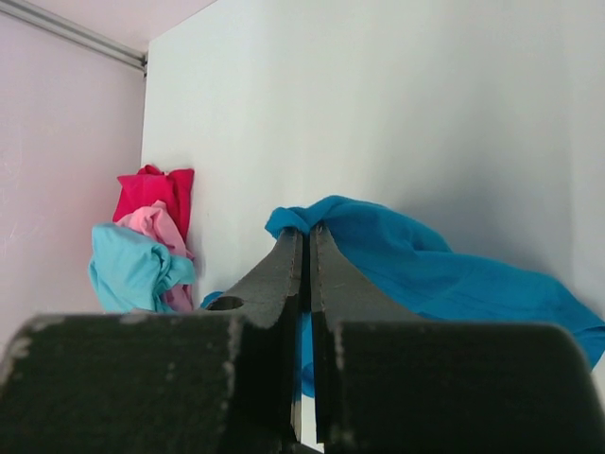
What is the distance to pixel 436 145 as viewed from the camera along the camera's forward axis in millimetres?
391

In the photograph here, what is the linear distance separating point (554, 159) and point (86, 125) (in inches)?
31.66

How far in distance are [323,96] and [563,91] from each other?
0.27 m

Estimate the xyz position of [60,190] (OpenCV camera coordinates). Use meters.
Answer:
(-0.482, -0.076, 0.714)

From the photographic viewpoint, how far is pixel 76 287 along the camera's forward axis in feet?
2.44

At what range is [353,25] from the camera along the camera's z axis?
47.5cm

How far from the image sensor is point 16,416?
32mm

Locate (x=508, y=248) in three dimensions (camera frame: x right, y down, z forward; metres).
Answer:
(0.185, 0.017, 0.338)

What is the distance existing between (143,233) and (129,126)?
38.2 cm

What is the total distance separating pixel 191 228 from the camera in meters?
0.65

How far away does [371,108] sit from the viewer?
1.463 feet

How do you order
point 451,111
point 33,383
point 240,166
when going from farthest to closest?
point 240,166, point 451,111, point 33,383

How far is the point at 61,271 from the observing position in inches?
28.43

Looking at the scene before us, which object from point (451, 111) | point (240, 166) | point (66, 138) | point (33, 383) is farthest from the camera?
point (66, 138)

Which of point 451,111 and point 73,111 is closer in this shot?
point 451,111

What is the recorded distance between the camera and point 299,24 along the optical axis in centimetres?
53.4

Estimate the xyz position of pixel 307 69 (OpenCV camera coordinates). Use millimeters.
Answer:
(1, -224, 516)

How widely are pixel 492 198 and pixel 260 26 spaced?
45.3 cm

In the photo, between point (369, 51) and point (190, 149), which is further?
point (190, 149)

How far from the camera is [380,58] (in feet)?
1.46

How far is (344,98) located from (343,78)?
0.089 ft

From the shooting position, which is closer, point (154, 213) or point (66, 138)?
point (154, 213)

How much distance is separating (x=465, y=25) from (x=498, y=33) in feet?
0.12
